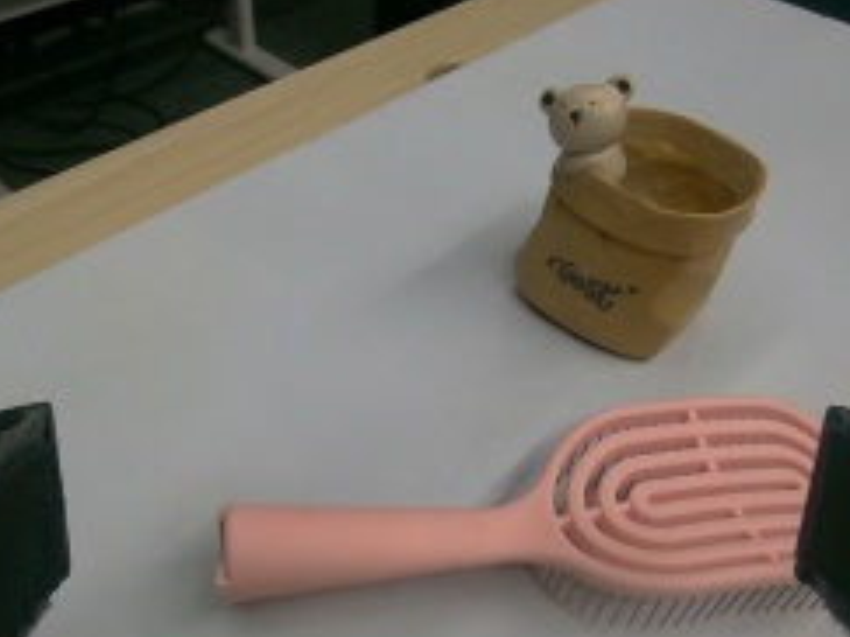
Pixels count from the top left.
> Which way should the gripper drift, right or left, to steer clear of the tan bag-shaped pot at [624, 253]?
Left.
> Which half of the photo could you skip when looking for the pink hairbrush, right or left?
Left.
